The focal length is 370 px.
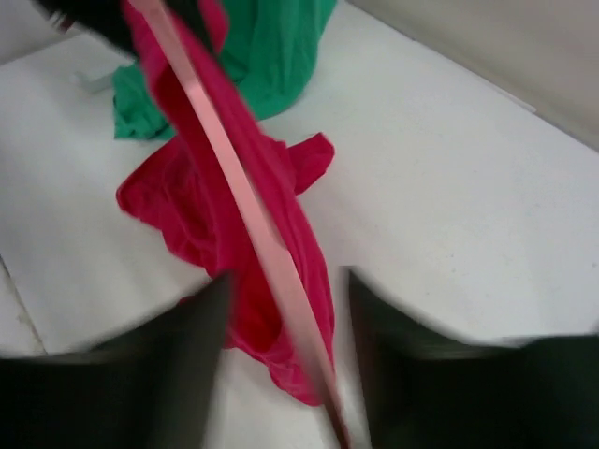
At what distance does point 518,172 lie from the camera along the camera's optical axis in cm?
49.9

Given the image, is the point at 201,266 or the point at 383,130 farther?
the point at 383,130

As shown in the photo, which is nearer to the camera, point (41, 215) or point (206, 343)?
point (206, 343)

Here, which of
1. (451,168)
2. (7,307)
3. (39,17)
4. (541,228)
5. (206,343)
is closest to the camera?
(206,343)

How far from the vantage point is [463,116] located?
55.4 centimetres

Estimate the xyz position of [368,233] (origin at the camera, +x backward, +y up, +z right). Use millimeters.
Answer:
(-450, -7, 81)

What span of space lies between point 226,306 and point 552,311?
1.349 ft

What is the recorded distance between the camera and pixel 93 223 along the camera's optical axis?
0.456m

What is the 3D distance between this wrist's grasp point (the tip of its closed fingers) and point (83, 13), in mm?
140

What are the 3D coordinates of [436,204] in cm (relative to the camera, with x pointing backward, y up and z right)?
(-47.2, 2.9, 17.3)

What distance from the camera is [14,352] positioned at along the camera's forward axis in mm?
375

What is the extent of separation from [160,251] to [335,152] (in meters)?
0.265

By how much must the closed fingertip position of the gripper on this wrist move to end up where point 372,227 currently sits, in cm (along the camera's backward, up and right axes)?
(-30.5, 1.9, 9.2)

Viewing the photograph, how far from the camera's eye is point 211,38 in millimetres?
186

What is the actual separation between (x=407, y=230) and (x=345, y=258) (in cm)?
8.6

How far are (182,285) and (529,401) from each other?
416 millimetres

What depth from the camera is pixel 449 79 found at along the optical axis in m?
0.597

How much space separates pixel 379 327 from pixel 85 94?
65.3 cm

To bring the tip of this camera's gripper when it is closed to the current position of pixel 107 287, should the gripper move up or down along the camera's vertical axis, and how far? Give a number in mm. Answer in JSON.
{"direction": "down", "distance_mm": 49}

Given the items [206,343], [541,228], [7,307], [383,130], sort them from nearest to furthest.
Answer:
[206,343], [7,307], [541,228], [383,130]

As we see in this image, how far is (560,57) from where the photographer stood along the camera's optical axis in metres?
0.518

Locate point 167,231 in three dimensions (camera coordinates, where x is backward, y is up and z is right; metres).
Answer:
(-0.419, -0.005, -0.152)

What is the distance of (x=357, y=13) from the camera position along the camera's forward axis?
694mm

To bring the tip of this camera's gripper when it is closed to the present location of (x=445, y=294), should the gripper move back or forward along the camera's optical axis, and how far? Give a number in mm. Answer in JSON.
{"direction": "forward", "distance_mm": 261}

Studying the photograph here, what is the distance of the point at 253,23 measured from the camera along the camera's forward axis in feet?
1.718

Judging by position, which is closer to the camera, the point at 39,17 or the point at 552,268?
the point at 552,268

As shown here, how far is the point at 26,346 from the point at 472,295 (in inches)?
18.80
